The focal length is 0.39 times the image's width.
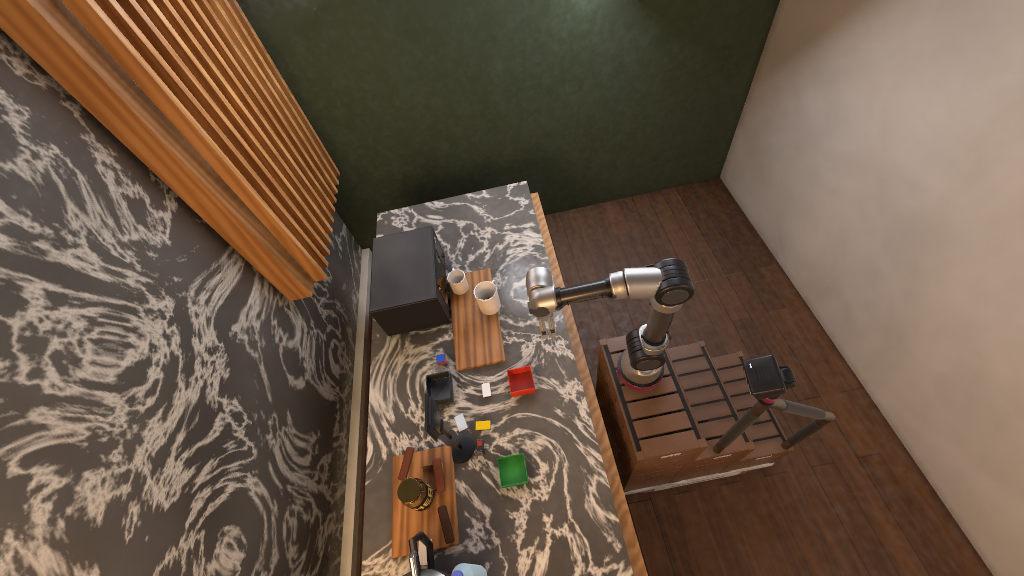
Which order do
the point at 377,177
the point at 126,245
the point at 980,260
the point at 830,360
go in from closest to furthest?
the point at 126,245, the point at 980,260, the point at 830,360, the point at 377,177

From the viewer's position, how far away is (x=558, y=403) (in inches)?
65.92

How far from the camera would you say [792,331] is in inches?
101.87

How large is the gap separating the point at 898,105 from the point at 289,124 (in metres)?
2.853

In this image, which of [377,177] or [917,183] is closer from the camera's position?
[917,183]

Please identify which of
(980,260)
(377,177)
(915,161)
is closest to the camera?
(980,260)

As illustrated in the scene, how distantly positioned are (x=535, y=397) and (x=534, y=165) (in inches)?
73.45

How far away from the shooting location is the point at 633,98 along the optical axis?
2.707 meters

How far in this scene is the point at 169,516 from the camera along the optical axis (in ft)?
4.249

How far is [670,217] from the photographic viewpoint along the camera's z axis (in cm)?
323.7

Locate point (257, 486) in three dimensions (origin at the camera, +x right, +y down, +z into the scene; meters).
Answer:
(-1.029, 0.803, 1.694)

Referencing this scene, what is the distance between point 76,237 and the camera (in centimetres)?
119.5

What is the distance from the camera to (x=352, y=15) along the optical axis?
2093 mm

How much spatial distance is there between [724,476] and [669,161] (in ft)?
7.197

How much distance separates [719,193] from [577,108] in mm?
1418

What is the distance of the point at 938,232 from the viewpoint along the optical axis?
1.758m

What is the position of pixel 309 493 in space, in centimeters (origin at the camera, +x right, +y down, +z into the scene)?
(-98.0, 99.5, 202.8)

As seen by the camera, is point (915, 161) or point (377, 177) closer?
point (915, 161)

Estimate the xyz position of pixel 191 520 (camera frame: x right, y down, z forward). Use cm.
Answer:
(-104.6, 75.9, 136.7)

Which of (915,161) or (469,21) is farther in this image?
(469,21)

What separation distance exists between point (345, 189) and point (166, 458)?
201.5 centimetres

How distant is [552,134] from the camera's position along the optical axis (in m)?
2.828

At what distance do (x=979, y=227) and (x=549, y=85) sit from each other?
6.823 feet
